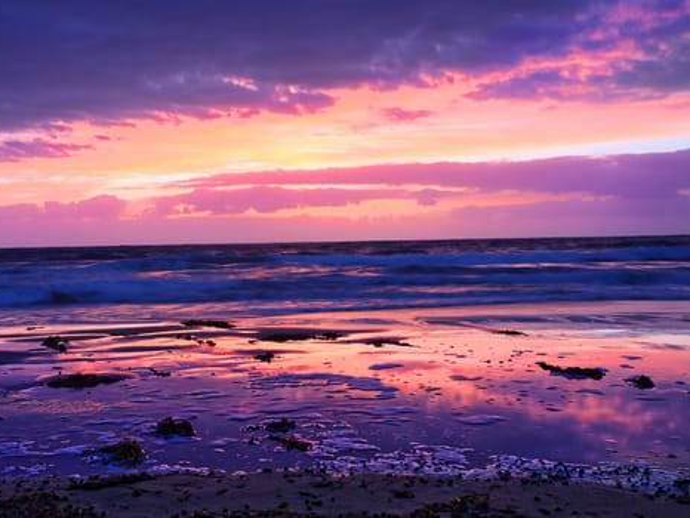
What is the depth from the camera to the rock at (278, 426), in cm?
757.8
